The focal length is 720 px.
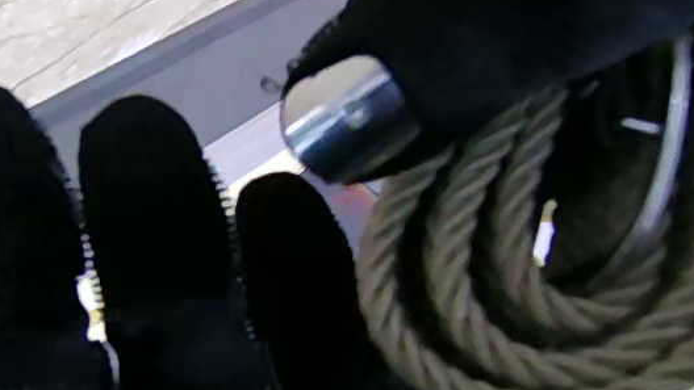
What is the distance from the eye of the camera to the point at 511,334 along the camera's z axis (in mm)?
101

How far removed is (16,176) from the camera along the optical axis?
0.083 metres

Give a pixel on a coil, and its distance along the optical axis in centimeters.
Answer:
(565, 321), 10.0 centimeters

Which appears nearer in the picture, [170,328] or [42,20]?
[170,328]

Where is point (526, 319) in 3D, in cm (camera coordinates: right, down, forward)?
(2.3, 1.7, 10.0)

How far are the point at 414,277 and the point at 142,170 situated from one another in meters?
0.040

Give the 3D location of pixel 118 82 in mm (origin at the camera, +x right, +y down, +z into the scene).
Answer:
(-154, -76, 474)

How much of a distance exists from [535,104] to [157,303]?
0.187 feet

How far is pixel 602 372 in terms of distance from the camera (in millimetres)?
96

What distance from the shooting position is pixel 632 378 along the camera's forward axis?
0.095 meters

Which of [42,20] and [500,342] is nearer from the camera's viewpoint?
[500,342]

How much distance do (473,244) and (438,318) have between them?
1.1cm

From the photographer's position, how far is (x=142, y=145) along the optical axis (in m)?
0.093

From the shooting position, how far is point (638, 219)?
10.3 cm

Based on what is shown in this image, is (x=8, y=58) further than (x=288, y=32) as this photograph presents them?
No

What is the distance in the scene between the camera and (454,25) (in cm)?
9.0

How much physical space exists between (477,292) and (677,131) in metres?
0.032

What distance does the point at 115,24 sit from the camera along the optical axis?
0.431m
